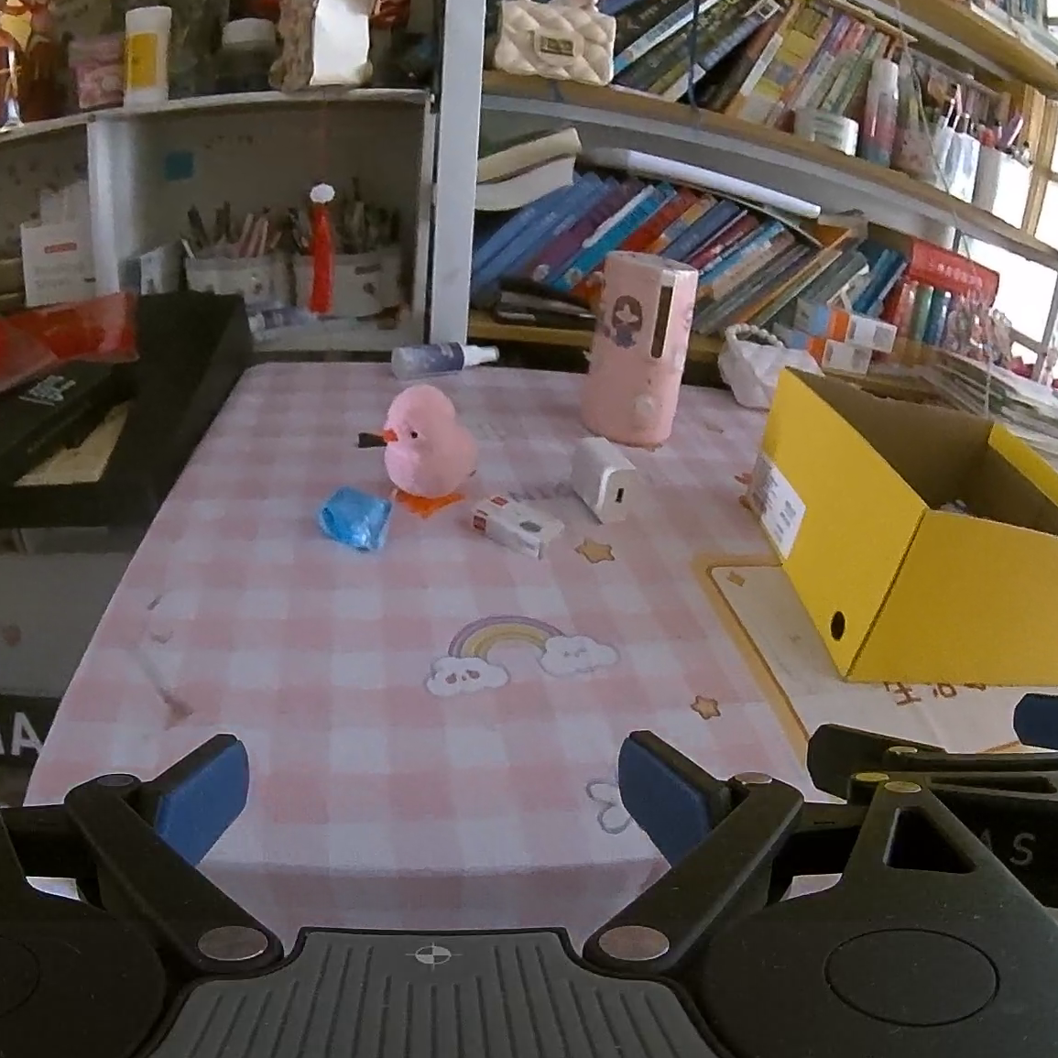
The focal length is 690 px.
Question: If you edit the photo so the pink cylinder located at (638,345) and the pink duck toy trade places, would the pink cylinder located at (638,345) then be on the left or right of the pink duck toy? Return JSON.
Answer: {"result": "left"}

Question: Would a block dropped immediately to the image-right of the spray bottle located at (443,359) crowd the space between the spray bottle located at (443,359) and the white charger? Return JSON.
Answer: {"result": "yes"}

Question: In which direction, rightward or leftward from the camera, would a sideways sweep of the white charger bring it into contact with the pink duck toy? Return JSON.
Answer: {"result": "leftward"}

Question: If the white charger and the spray bottle located at (443,359) were towed in a line straight toward the camera, would the spray bottle located at (443,359) be in front? Return JSON.
Answer: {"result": "no"}

